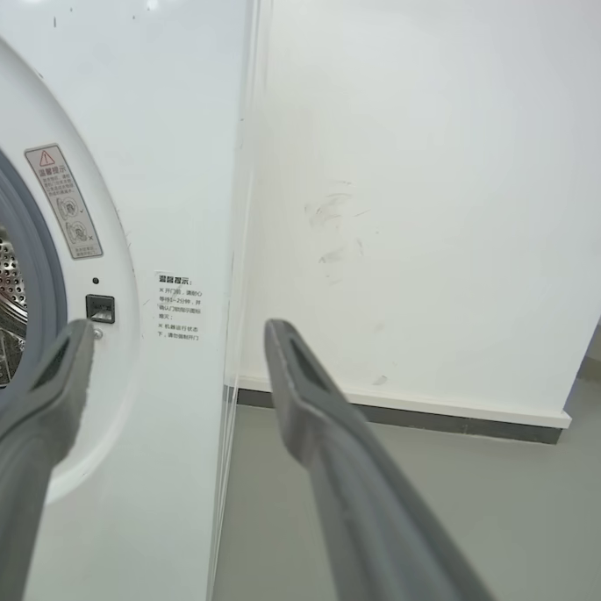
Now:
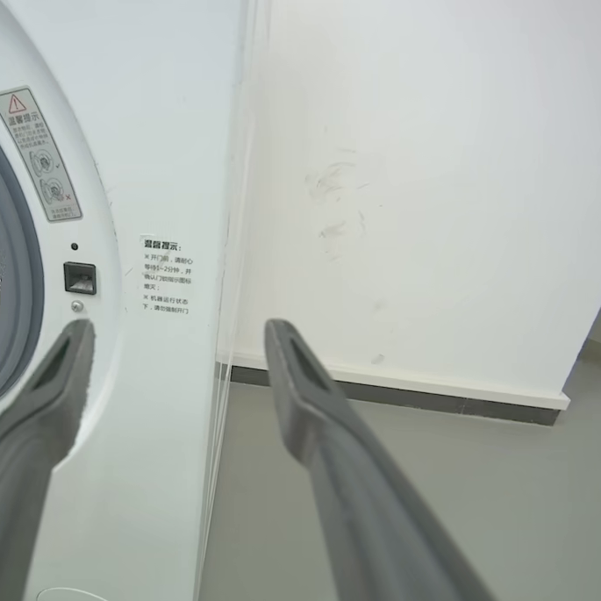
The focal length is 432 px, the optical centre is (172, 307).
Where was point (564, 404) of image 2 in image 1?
[566, 422]
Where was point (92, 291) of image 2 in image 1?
[111, 320]
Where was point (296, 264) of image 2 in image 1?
[298, 288]
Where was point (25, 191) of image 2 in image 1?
[52, 232]
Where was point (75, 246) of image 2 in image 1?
[96, 280]
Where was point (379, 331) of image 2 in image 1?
[380, 352]
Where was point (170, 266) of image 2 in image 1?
[182, 298]
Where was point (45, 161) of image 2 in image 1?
[70, 207]
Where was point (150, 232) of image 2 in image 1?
[164, 268]
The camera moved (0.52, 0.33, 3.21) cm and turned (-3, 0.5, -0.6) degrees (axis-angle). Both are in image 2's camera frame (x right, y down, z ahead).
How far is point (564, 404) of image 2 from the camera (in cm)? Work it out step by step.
Match in image 1: (566, 422)
Lens distortion: too large to triangulate
Estimated depth ≈ 82.9 cm
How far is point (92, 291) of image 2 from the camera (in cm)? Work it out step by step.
Match in image 1: (111, 320)
Lens distortion: small
With the camera's turn undone = (111, 320) rotated by (3, -0.5, 0.6) degrees = (107, 297)
Disparity in x = 107 - 92 = 15 px
Pixels from centre = 107 - 172 = -65 px
Depth = (focal length · move right - pixels from centre · move ahead) / disparity = (432 · 0.52 - (-65) · 3.21) / 15 = (224.64 - (-208.65)) / 15 = 433.29 / 15 = 28.9 cm
